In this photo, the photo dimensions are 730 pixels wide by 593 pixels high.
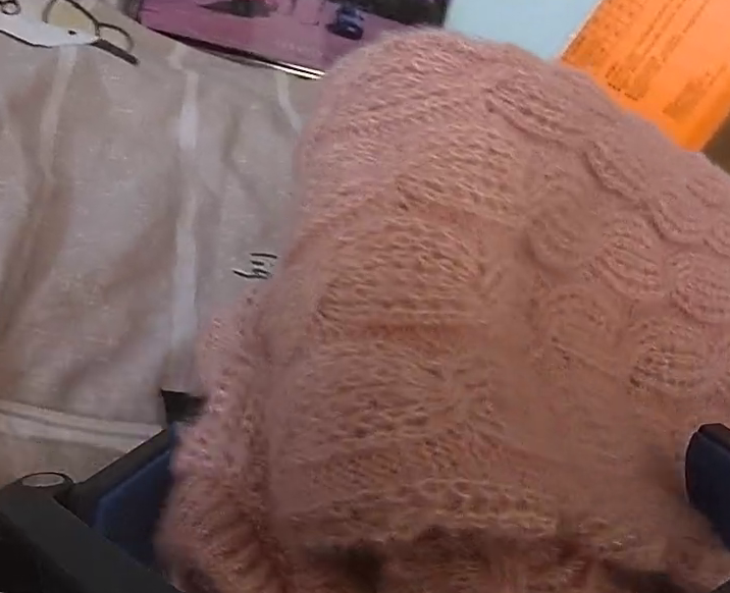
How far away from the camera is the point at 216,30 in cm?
31.0

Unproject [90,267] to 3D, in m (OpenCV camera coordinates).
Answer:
(-0.069, -0.006, 0.181)

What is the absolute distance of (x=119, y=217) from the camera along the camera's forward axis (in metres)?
0.200

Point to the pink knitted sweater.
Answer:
(509, 283)

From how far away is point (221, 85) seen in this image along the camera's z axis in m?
0.273

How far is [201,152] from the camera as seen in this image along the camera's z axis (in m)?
0.239

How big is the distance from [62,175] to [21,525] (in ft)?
0.439

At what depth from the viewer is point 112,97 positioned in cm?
23.0

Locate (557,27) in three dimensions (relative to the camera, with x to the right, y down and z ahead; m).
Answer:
(0.118, -0.168, 0.444)

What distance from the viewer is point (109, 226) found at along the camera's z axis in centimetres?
19.5

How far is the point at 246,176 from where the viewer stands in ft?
0.798

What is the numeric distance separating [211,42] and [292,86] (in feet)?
0.133

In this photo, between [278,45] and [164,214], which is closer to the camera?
[164,214]

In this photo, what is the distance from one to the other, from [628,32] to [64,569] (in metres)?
0.548

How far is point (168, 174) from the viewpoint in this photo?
22.3cm
